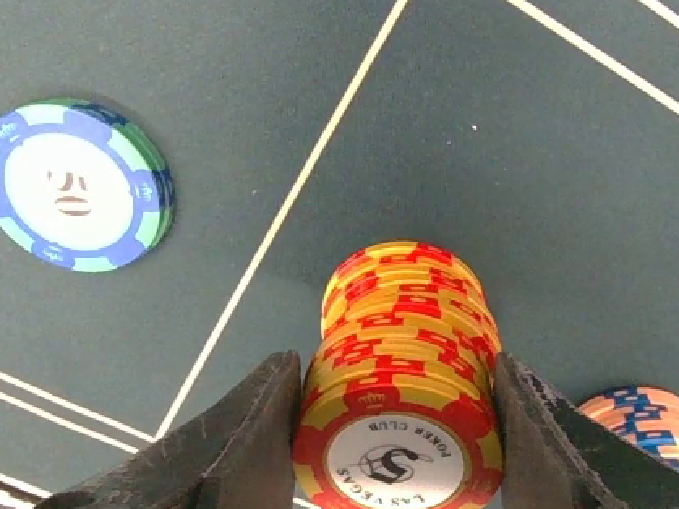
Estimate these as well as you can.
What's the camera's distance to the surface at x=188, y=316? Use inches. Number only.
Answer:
7.1
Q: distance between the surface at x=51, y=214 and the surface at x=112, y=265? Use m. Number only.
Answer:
0.017
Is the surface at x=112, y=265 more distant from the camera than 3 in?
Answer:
yes
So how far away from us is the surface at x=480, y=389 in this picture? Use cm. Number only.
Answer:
12.6
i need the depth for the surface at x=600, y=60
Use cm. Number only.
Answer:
13.7
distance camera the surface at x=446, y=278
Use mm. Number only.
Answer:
155
